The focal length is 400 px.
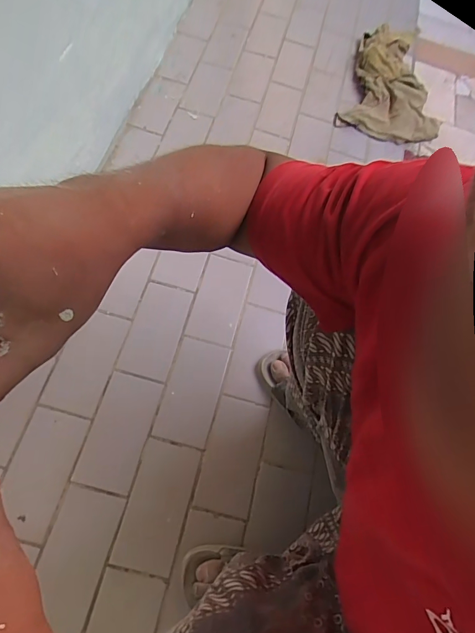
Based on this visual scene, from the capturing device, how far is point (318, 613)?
369 mm

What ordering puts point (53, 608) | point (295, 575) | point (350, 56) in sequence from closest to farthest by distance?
1. point (295, 575)
2. point (53, 608)
3. point (350, 56)

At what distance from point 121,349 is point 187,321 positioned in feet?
0.454

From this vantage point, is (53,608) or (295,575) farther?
(53,608)

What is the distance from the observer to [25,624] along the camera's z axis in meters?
0.215

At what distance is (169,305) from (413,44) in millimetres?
1089

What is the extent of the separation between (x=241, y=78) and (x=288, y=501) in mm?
1039

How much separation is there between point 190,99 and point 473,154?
0.774 m

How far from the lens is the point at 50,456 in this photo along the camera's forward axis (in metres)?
0.677

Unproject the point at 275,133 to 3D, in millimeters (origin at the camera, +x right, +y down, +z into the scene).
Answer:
(99, -479, 1055)

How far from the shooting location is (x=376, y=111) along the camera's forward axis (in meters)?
1.093

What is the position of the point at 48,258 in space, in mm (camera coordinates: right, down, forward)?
(-81, -25, 173)

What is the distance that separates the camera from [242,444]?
29.37 inches

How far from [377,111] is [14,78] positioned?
89.6cm

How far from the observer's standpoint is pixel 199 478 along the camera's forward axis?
0.709 m

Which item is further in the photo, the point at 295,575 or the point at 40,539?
the point at 40,539

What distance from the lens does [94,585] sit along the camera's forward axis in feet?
2.032

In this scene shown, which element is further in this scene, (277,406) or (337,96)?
(337,96)

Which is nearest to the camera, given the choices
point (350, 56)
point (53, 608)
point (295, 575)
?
point (295, 575)

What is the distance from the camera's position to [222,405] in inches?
29.95

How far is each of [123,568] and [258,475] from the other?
0.843ft

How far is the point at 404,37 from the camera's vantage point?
1.174 meters

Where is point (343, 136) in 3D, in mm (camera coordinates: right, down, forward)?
(276, -470, 1055)
